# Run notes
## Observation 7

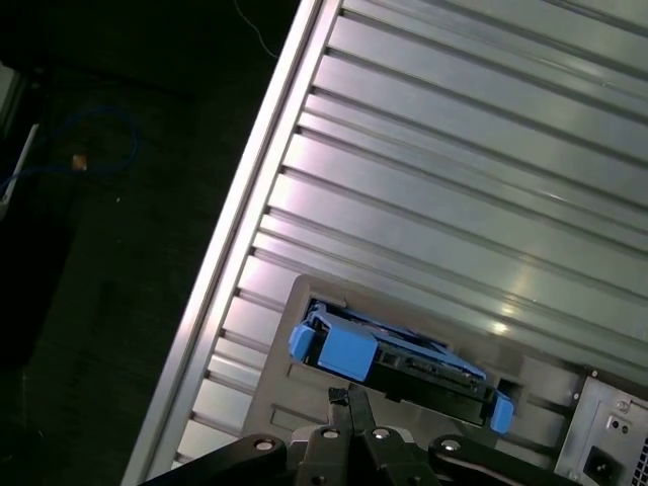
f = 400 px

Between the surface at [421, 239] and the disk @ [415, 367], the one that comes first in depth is the disk @ [415, 367].
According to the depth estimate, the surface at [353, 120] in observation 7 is 37.0 centimetres from the camera.
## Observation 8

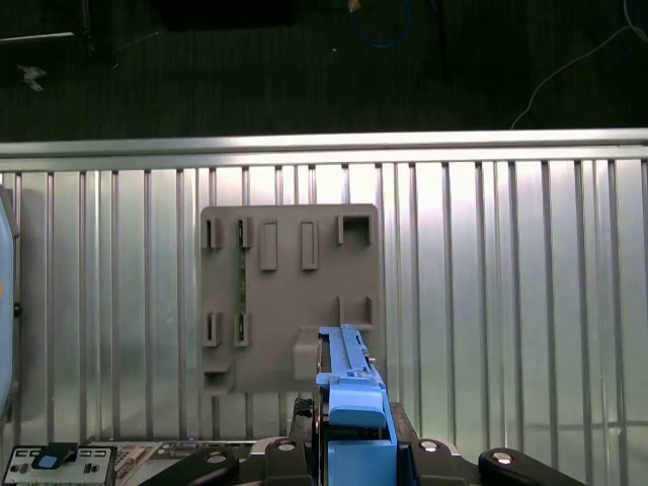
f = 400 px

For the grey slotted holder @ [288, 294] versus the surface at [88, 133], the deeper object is the surface at [88, 133].
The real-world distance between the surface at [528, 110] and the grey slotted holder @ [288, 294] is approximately 121.2 centimetres.
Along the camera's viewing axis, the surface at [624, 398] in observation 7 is 32.3 centimetres out.
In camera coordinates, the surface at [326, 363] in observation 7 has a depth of 20.3 centimetres.
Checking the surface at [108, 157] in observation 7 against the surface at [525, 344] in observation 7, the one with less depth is the surface at [525, 344] in observation 7.
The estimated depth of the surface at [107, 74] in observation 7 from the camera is 109.7 centimetres.
